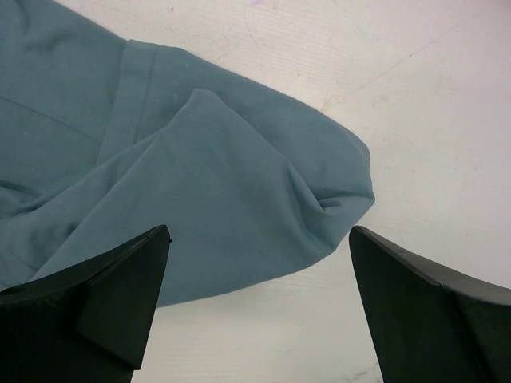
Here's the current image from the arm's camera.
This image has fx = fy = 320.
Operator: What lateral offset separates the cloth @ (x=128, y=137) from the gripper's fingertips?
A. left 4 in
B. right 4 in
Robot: A
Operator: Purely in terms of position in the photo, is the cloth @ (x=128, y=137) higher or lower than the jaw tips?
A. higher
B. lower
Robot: A
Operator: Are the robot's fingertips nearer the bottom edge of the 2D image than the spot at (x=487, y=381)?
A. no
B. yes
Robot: A
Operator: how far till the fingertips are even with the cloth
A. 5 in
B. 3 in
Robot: A
